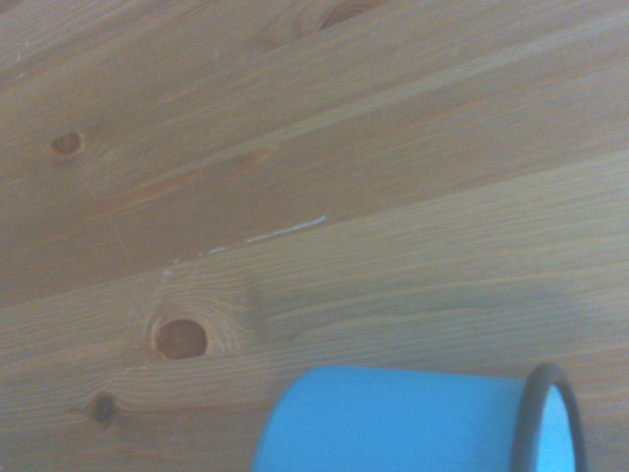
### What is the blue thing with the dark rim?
A cup or mug lying on its side

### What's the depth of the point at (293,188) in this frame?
Somewhere near 27.3 cm.

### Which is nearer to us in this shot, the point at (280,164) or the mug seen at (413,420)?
Should be the mug seen at (413,420).

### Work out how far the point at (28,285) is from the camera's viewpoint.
The depth is 34.5 cm.

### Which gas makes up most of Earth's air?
Nitrogen

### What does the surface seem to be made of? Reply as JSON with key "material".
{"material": "wood"}

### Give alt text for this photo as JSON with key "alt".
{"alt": "A blue cup with a dark rim lying on its side on a knotty wooden surface"}

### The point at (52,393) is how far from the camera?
The depth is 32.2 cm.

